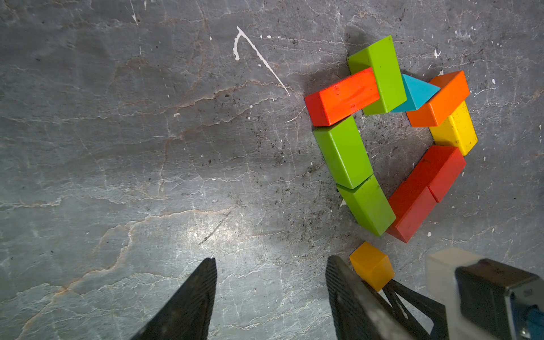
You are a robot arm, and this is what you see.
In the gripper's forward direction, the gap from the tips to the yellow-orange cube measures 76mm.
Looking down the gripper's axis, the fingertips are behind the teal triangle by 140mm.
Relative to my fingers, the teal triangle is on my right.
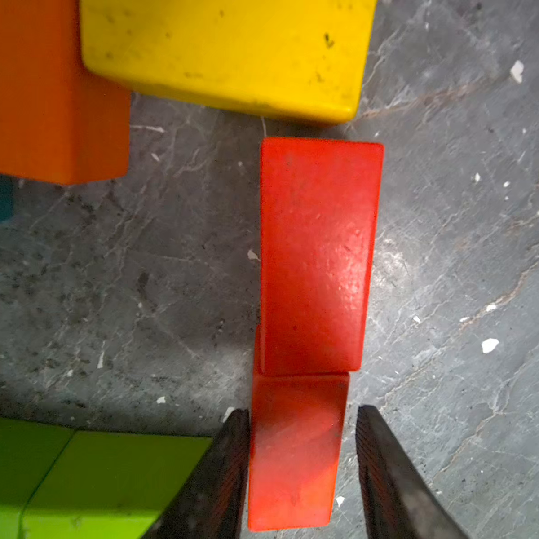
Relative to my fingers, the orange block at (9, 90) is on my left.
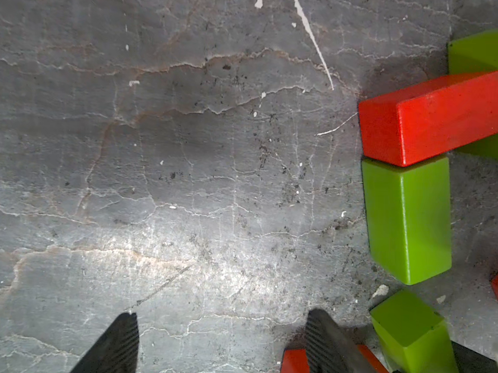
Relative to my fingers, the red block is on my right.
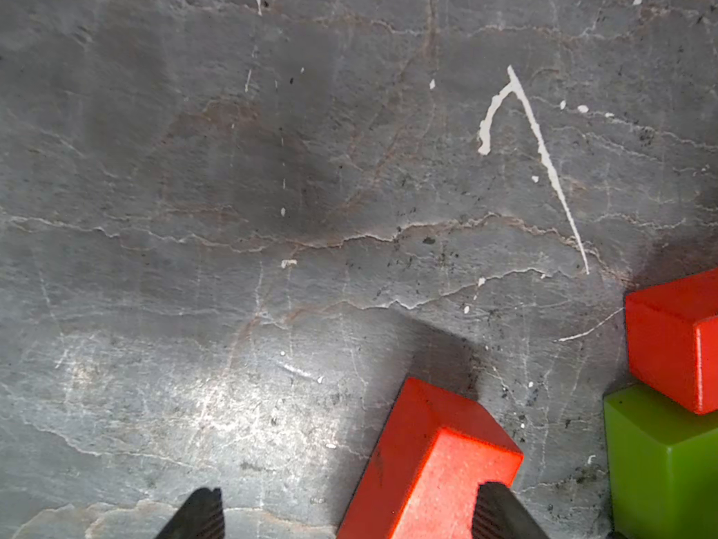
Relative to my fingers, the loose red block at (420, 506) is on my right.
